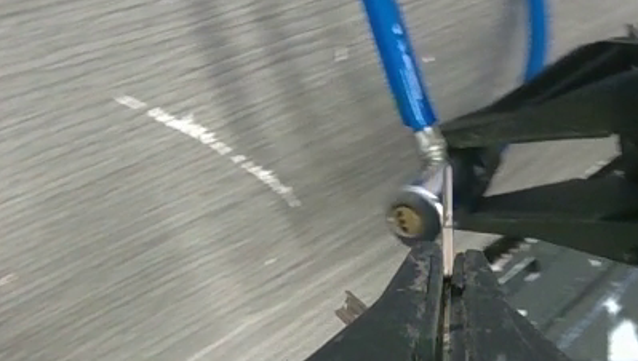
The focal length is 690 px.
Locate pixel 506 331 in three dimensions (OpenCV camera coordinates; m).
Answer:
(0.025, 0.020, 0.089)

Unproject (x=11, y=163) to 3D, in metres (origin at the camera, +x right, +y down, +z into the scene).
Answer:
(-0.097, -0.006, 0.247)

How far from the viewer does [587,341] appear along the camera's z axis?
0.37 metres

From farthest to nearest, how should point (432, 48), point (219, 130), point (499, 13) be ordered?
point (499, 13), point (432, 48), point (219, 130)

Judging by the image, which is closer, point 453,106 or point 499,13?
point 453,106

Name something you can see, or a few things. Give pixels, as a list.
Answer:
- key (446, 221)

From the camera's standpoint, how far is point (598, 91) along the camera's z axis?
0.21 metres

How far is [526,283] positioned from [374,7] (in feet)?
0.60

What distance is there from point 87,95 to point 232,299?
0.09m

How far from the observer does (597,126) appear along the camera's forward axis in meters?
0.21

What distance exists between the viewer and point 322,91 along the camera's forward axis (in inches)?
12.06

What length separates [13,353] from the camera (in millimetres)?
241

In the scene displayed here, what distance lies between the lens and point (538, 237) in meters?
0.23

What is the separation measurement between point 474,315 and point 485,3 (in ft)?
0.97

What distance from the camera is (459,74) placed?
34.7 cm

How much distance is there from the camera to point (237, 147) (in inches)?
11.20

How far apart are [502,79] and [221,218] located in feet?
0.57

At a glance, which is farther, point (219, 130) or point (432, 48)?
point (432, 48)
